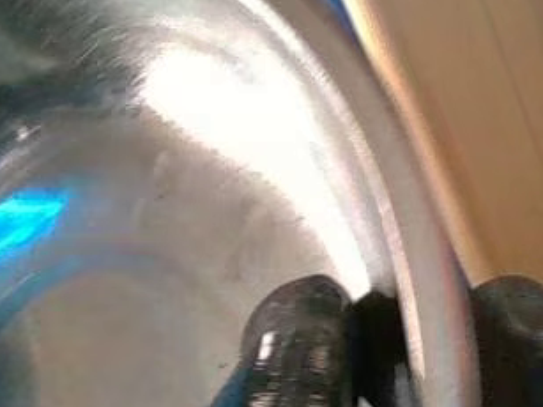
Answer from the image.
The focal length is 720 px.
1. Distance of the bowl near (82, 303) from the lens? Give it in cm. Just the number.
15.7
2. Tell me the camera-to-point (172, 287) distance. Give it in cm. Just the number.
14.3
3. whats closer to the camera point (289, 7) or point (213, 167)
point (289, 7)
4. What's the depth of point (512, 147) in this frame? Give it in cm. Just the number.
33.4
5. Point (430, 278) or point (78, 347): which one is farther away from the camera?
point (78, 347)
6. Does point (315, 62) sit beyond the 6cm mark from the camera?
yes
